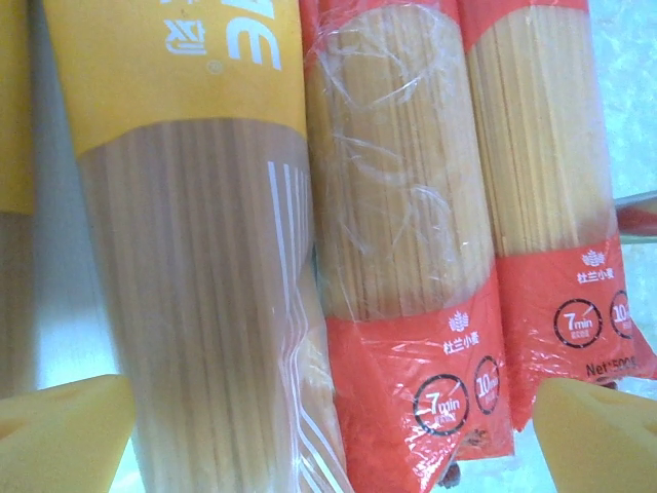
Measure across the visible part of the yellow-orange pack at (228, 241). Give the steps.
Physical size ≈ 5.9 cm
Edges: (97, 251), (312, 236)
Apparent size = √((312 - 97)² + (251 - 236)²) = 216 px
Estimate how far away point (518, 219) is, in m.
0.174
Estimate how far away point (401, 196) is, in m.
0.141
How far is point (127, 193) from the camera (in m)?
0.097
